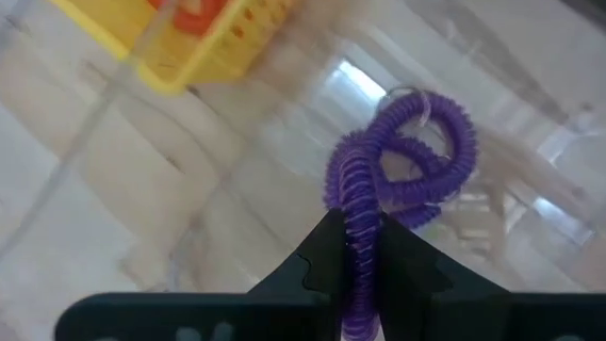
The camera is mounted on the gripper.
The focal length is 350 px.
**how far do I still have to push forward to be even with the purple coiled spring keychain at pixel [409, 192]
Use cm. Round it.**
4 cm

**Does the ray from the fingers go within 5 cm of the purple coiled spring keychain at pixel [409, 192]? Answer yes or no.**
yes

